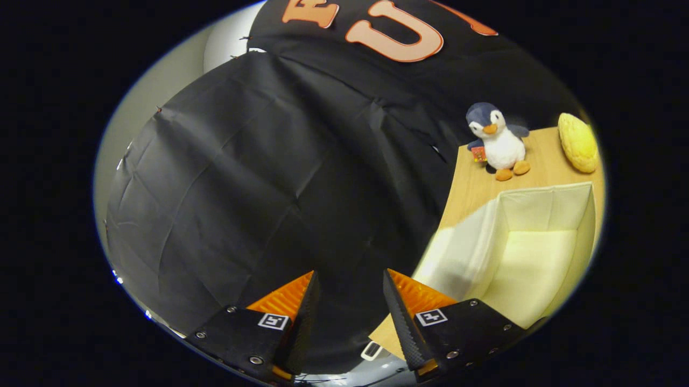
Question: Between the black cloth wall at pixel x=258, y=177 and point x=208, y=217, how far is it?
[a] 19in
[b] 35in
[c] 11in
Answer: c

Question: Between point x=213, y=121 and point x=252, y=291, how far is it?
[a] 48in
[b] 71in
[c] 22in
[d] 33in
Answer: d

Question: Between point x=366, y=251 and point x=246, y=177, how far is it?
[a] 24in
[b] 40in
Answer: a

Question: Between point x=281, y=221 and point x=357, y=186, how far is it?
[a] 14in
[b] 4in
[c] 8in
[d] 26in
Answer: a

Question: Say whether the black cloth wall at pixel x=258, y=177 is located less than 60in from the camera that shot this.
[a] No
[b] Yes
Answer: b

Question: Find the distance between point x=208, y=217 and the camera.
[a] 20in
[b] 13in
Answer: a

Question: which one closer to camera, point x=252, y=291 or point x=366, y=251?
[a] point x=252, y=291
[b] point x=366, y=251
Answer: a

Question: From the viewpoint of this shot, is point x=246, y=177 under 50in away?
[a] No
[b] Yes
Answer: b

